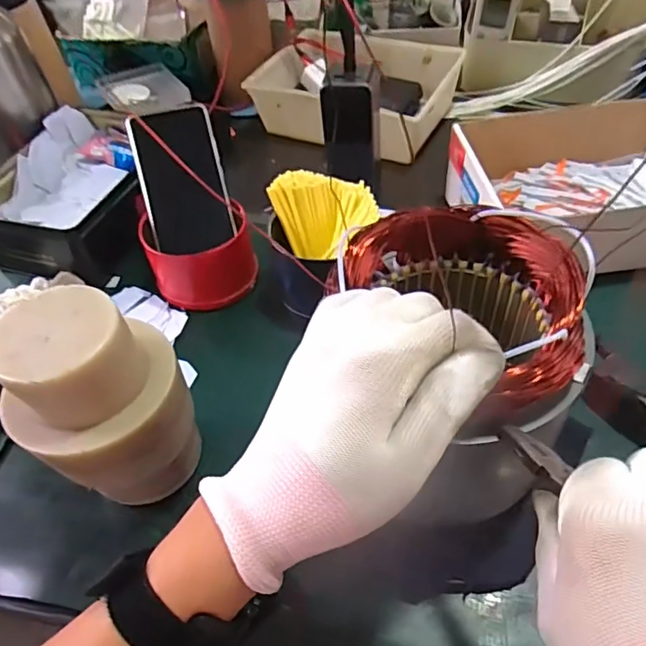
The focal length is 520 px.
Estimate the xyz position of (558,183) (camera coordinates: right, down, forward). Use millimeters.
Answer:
(260, -142, 605)

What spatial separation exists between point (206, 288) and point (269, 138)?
1.133ft

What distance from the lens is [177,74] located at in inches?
33.16

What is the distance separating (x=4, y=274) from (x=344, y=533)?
0.575 metres

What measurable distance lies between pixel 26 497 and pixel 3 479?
28 mm

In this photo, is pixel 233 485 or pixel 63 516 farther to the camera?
pixel 63 516

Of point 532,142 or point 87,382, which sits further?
point 532,142

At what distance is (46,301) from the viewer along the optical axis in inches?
13.23

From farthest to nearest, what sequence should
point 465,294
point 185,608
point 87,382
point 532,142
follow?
point 532,142 → point 465,294 → point 87,382 → point 185,608

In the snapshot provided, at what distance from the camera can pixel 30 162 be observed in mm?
654

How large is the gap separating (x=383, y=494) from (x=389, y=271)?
0.170 metres

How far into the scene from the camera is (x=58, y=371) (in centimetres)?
30.3

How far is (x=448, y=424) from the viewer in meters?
0.205

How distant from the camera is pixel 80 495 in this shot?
16.30 inches

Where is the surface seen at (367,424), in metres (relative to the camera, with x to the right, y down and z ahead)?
(0.018, 0.043, 0.202)

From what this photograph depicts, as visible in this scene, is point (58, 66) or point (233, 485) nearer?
point (233, 485)

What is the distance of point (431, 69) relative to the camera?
2.546ft

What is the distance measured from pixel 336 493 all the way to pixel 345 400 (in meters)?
0.037

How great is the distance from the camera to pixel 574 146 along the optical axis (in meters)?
0.630

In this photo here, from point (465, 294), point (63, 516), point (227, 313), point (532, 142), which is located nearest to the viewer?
point (465, 294)

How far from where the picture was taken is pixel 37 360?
30.9 centimetres

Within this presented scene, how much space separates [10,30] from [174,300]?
0.368 metres

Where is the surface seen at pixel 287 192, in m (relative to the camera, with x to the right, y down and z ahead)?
(-0.031, -0.110, 0.520)
